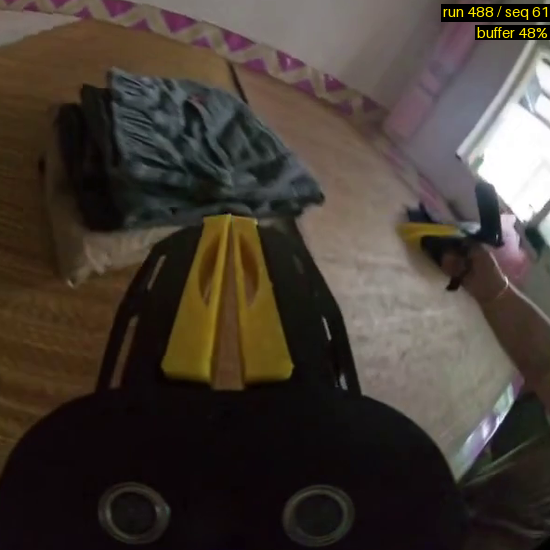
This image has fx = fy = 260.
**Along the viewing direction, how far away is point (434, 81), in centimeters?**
158.0 cm

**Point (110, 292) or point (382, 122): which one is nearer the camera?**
point (110, 292)

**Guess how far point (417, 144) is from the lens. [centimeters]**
193.5 cm

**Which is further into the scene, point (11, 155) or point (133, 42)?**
point (133, 42)

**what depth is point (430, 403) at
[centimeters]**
50.6 cm

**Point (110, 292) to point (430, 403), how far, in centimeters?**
65.3 cm

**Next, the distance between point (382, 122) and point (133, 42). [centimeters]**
220.4 cm

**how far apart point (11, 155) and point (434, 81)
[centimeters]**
264.4 cm

